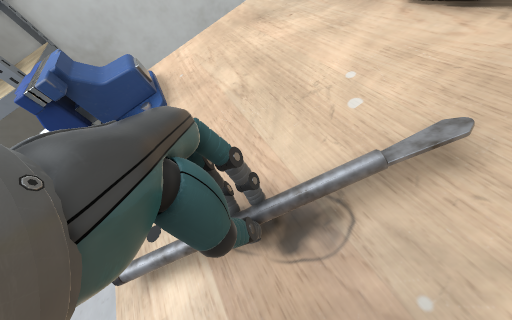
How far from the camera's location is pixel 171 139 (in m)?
0.10

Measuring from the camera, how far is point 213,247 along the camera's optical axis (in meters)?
0.11

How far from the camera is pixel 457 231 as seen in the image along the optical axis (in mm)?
148

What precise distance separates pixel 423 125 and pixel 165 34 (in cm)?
126.6

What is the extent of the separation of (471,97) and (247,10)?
44.5 cm

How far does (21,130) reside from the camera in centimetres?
111.4

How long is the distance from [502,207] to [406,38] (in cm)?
20.6

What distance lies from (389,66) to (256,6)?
0.35 meters

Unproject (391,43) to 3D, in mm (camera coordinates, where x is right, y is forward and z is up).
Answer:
(159, 265, 137)

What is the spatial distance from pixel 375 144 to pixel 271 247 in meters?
0.13

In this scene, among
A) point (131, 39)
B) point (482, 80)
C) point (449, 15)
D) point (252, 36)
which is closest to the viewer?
point (482, 80)

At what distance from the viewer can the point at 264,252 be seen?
0.620 feet

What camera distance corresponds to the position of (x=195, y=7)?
1.12 m

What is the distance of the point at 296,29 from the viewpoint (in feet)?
1.20

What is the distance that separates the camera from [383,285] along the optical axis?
14.8 centimetres

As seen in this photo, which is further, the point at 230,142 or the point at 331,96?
the point at 230,142

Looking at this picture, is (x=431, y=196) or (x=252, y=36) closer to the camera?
(x=431, y=196)

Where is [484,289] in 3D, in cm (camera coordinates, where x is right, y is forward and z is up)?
(13.1, 12.9, -7.4)

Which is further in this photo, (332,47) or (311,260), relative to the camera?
(332,47)

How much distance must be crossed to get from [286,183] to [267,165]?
0.03 metres

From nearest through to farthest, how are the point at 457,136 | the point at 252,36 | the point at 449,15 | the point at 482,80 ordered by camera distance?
the point at 457,136, the point at 482,80, the point at 449,15, the point at 252,36

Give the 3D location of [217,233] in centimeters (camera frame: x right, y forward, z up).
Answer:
(-1.8, 10.4, -3.4)

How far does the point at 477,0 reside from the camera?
0.24m
